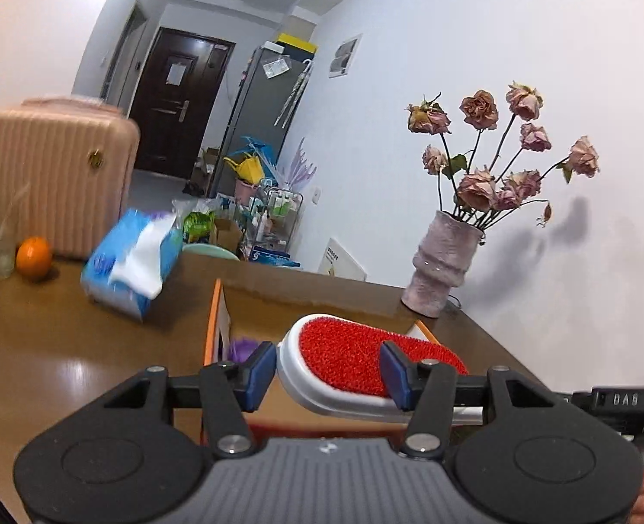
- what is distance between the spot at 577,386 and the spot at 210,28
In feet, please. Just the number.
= 16.6
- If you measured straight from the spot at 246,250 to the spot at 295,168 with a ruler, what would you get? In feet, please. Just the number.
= 2.5
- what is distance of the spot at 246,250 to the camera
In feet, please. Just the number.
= 7.2
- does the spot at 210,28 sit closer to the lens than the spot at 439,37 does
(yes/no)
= no
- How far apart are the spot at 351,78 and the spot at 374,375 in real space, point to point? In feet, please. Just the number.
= 7.0
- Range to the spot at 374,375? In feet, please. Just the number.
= 0.5
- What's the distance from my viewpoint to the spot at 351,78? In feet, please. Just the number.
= 6.2
